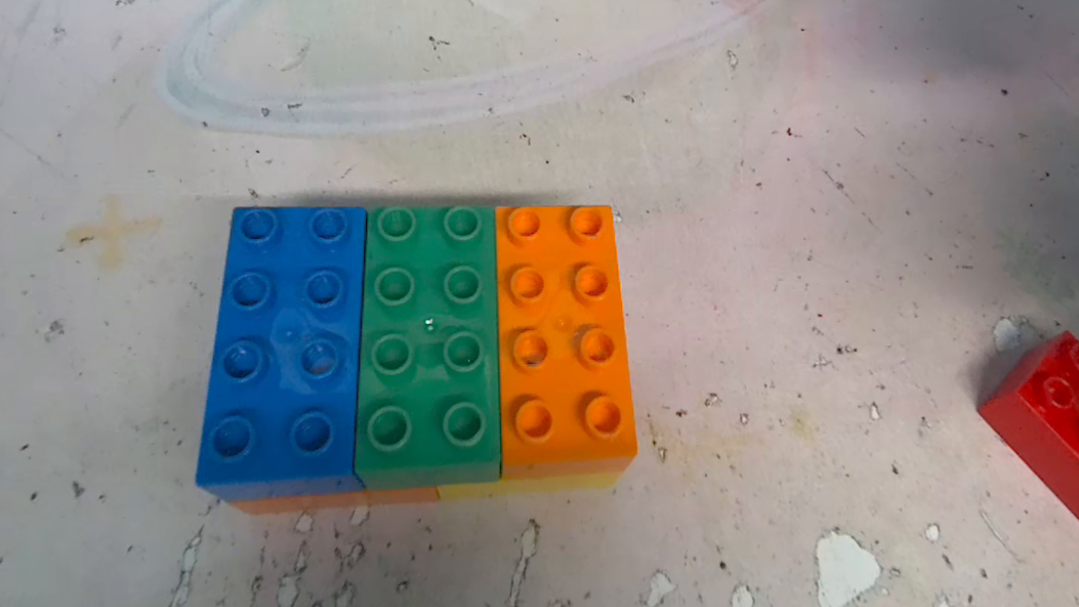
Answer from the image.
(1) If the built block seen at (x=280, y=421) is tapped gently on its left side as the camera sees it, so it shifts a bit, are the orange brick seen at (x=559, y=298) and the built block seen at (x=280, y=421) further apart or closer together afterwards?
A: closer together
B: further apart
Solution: A
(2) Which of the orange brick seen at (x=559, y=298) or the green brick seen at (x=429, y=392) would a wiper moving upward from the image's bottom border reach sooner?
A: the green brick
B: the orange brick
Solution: A
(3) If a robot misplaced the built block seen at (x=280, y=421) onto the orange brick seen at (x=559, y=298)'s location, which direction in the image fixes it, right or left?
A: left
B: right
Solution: A
